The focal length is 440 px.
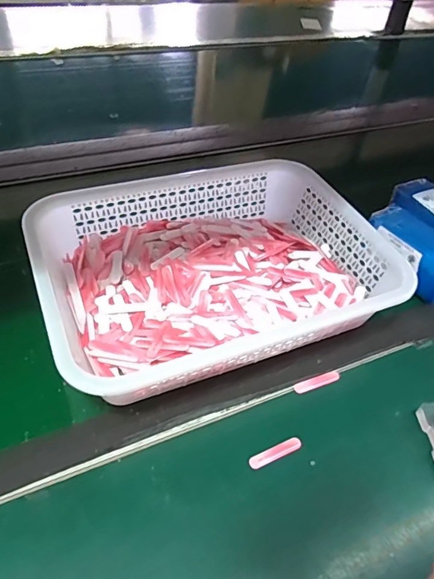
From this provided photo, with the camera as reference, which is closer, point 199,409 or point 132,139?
point 199,409

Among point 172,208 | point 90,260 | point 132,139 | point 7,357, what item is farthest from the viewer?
point 132,139

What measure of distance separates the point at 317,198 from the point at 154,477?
382mm

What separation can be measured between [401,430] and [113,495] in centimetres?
26.8

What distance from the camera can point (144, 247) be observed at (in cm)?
52.3

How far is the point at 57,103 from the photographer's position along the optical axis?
83.6 centimetres

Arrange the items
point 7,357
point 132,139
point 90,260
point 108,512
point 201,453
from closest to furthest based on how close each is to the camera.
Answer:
point 108,512 < point 201,453 < point 7,357 < point 90,260 < point 132,139

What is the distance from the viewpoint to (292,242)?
552mm

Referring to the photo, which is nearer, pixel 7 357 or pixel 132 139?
pixel 7 357

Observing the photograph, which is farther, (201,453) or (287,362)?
(287,362)

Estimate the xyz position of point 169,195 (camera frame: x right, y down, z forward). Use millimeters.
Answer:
(-59, -115, 543)

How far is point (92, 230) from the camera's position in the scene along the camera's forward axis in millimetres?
521

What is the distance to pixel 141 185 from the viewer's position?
0.524m

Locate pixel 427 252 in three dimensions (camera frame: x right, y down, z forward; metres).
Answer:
(0.248, -0.044, 0.521)

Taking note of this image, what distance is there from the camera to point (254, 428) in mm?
402

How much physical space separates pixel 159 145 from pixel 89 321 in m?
0.413

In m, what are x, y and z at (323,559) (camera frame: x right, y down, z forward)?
(0.081, 0.206, 0.338)

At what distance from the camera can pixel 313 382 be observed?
0.441 m

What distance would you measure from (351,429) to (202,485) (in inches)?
5.93

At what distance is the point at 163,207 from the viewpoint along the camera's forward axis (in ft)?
1.795

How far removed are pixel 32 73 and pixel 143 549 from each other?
0.913 metres

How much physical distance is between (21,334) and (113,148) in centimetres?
39.6

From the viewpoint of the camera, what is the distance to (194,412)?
40.3 centimetres
